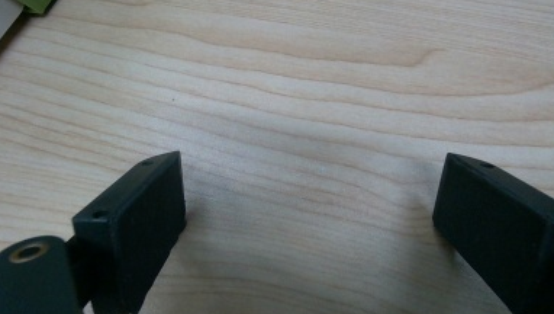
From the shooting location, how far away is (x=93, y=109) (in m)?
0.122

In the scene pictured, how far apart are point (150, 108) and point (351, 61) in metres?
0.083

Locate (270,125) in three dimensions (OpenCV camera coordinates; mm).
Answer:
(-2, -12, 117)

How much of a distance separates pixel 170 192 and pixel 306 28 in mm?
99

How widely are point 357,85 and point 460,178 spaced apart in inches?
2.34

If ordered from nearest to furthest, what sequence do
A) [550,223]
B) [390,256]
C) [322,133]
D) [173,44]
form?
[550,223] → [390,256] → [322,133] → [173,44]

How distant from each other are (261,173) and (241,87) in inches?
1.52

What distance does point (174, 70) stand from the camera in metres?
0.131

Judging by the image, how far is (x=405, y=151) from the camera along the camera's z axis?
0.112 meters

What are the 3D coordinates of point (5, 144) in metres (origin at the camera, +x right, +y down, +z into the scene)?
(-0.100, -0.005, 0.115)

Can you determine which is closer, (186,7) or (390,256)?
(390,256)

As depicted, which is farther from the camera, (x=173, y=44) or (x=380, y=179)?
(x=173, y=44)

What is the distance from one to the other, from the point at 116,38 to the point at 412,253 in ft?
0.481

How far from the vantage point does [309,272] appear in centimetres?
9.3

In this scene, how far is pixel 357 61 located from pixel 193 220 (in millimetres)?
90

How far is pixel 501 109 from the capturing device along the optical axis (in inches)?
4.69

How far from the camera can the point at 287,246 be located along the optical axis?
9.7cm

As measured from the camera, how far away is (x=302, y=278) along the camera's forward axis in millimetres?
93

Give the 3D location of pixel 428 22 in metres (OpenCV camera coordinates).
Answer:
(0.069, -0.061, 0.142)

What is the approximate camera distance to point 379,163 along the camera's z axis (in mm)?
110

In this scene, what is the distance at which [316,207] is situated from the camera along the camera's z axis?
0.337 feet

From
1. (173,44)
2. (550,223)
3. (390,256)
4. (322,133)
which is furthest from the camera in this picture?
(173,44)
